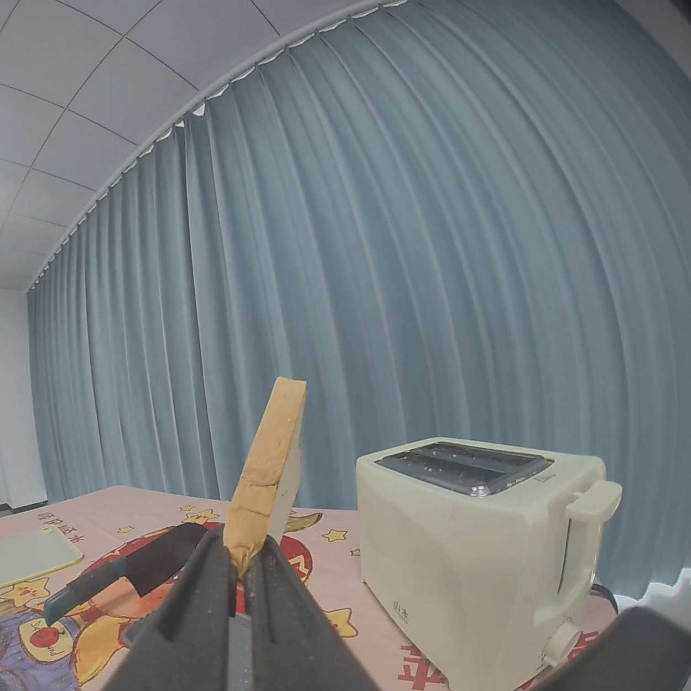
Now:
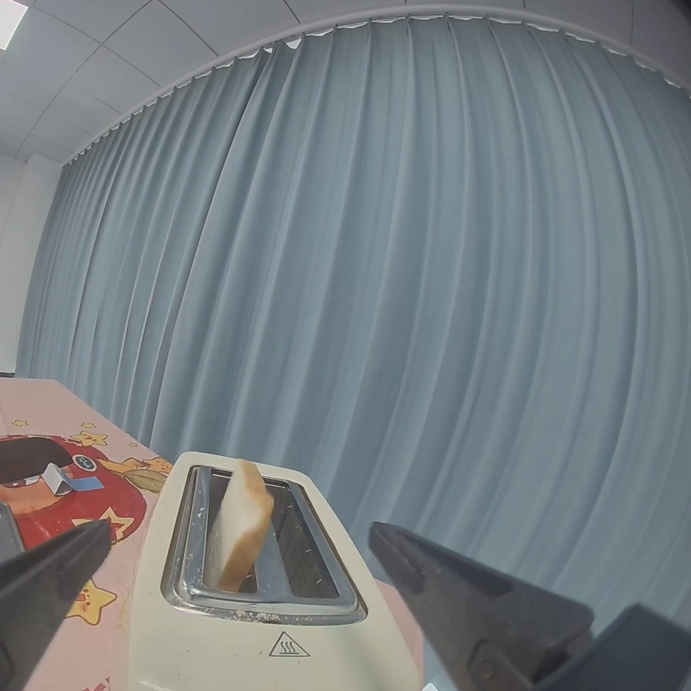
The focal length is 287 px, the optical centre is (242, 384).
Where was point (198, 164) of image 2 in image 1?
[164, 246]
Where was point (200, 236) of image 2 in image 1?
[195, 308]
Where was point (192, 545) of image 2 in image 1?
[448, 480]
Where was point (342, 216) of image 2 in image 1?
[316, 244]
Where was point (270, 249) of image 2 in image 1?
[263, 296]
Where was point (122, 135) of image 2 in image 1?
[76, 246]
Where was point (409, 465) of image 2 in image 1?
[468, 421]
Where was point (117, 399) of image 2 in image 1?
[169, 487]
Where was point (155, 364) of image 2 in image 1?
[199, 437]
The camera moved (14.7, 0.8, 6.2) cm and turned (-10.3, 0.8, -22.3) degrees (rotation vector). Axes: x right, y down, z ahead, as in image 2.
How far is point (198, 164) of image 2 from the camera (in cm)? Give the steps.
Match in image 1: (164, 246)
Lens distortion: too large to triangulate
Depth by eye ~ 128.8 cm
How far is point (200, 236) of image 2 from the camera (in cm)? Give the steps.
Match in image 1: (195, 308)
Lens distortion: too large to triangulate
Depth by eye ~ 122.0 cm
